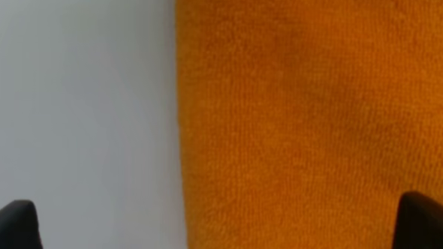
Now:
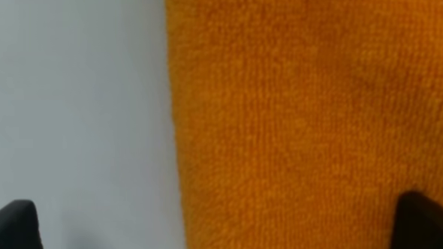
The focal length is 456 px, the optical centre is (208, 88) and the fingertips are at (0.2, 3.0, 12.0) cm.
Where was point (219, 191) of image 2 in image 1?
[210, 174]
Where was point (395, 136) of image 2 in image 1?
[339, 137]
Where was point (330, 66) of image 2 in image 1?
[292, 85]
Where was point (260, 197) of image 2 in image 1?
[241, 178]
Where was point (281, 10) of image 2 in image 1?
[258, 44]
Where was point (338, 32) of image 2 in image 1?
[297, 60]
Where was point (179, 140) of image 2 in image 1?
[182, 137]
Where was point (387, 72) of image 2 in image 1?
[331, 88]
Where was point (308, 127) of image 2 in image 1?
[276, 129]
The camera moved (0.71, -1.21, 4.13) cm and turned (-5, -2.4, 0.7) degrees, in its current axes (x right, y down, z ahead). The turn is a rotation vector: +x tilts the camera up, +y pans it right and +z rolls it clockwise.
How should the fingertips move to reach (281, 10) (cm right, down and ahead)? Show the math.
Same point in image 1: (258, 44)
Lens distortion: small
Corrected for the turn = (258, 44) rotated by (5, 2.4, -0.7) degrees = (277, 2)
Shift in y = 2 - 10 = -8 px, too small to triangulate
Depth by eye ≈ 10.8 cm
Right of the camera = (x - centre x) · depth / focal length = (281 - 208) · 10.8 / 456 = 1.7 cm
Down from the camera = (y - centre y) · depth / focal length = (10 - 88) · 10.8 / 456 = -1.8 cm
From the fingertips = (right, down, depth) - fingertips = (1.7, -1.8, 10.8) - (0.2, 3.0, 12.0) = (1.5, -4.8, -1.2) cm
Between the fingers? no
